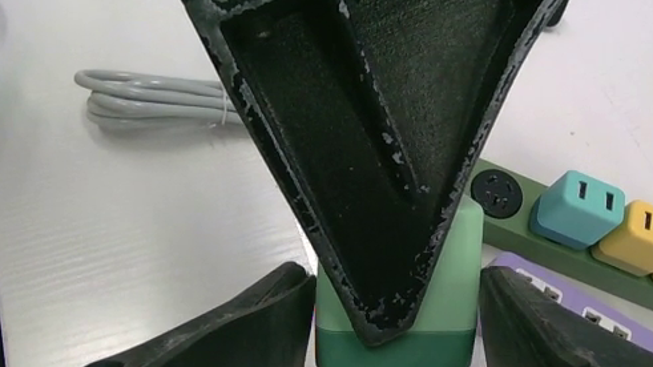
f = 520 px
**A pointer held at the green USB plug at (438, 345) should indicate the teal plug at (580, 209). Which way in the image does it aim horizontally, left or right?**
right

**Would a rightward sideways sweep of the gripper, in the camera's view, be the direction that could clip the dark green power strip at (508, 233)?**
yes

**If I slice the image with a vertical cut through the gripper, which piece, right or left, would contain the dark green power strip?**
right

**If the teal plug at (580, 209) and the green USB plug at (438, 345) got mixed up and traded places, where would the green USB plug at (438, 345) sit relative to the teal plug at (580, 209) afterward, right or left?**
right

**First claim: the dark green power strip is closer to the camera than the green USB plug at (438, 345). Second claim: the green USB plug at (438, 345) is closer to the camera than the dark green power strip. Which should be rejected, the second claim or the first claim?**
the first claim

